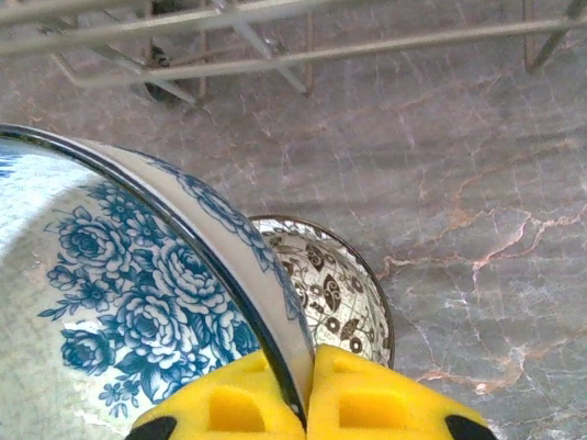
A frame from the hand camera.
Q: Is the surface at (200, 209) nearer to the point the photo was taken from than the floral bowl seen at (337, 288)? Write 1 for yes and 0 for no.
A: 1
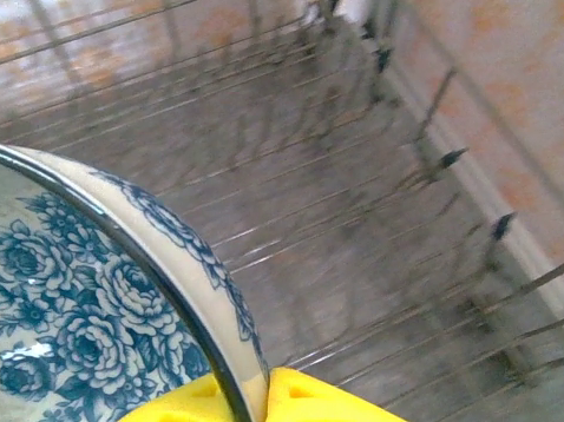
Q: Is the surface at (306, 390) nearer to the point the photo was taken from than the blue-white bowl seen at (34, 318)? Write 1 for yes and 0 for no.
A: 1
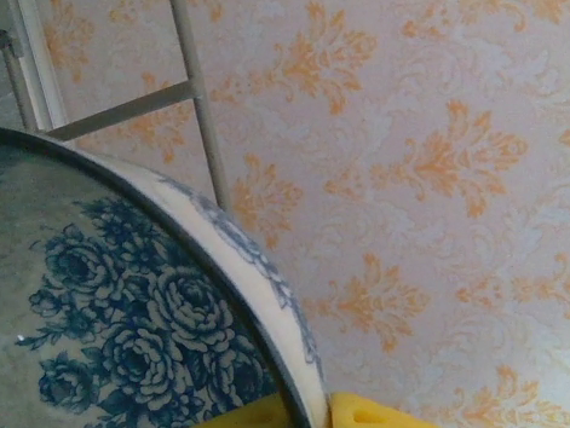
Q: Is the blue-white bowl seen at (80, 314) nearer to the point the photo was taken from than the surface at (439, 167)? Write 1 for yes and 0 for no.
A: 1
